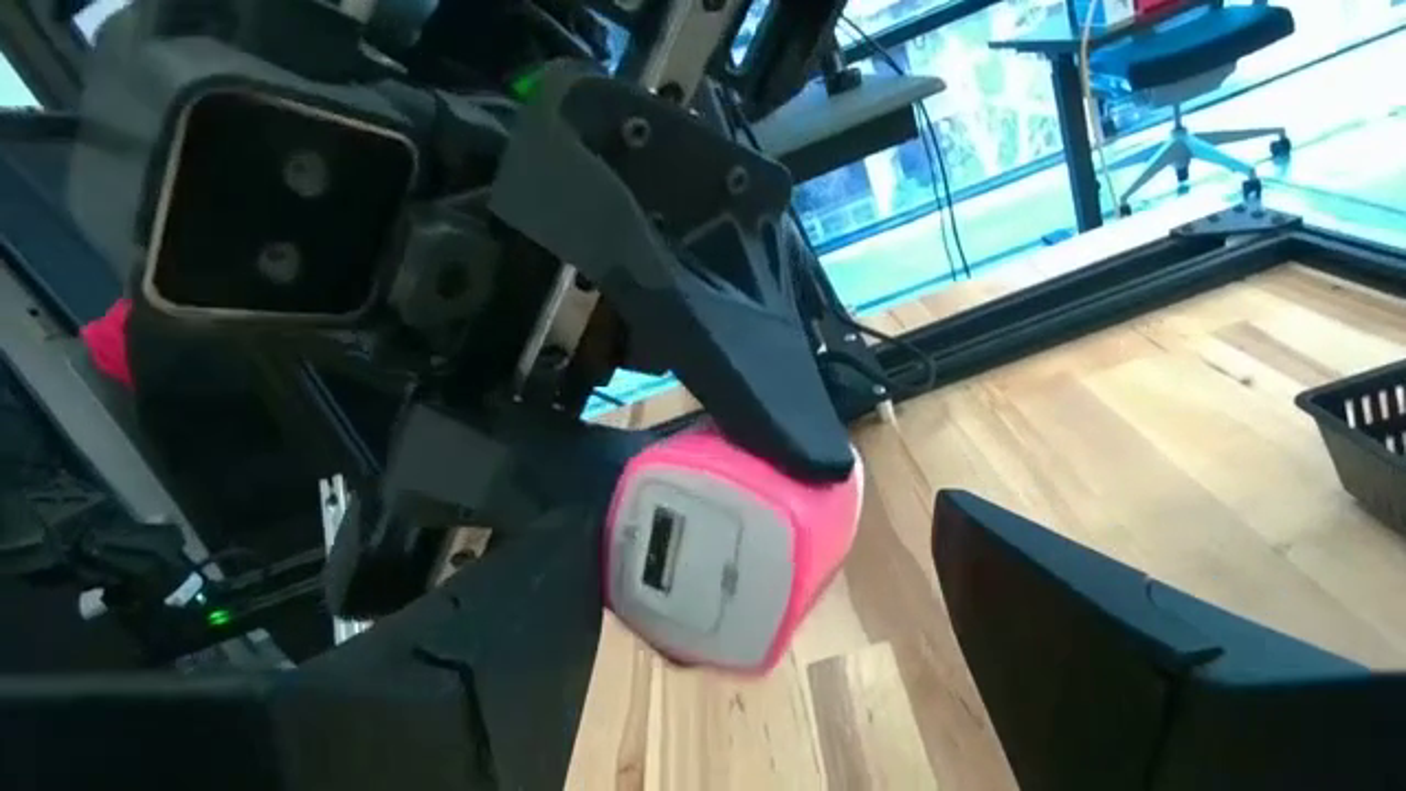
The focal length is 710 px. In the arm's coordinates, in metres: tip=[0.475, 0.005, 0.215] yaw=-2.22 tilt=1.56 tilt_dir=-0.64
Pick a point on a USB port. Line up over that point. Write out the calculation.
USB port: pixel (666, 526)
Going straight down, the gripper lands at: (785, 515)
Offset right in the image ≈ -0.015 m
Offset up in the image ≈ -0.011 m
Image right, in the arm's axes = (cos(yaw), sin(yaw)) = (cos(-2.22), sin(-2.22)) = (-0.605, -0.797)
Image up, in the arm's axes = (-sin(yaw), cos(yaw)) = (0.797, -0.605)
Move = offset right · image right + offset up · image up = -0.015 · (-0.605, -0.797) + (-0.011) · (0.797, -0.605) = (0.000, 0.019) m
Target = tip + move = (0.475, 0.005) + (0.000, 0.019) = (0.475, 0.024) m
Distance to move = √(0.000² + 0.019²) = 0.019 m
Lined up already (within 0.02 m)? 0.019 < 0.02, so yes
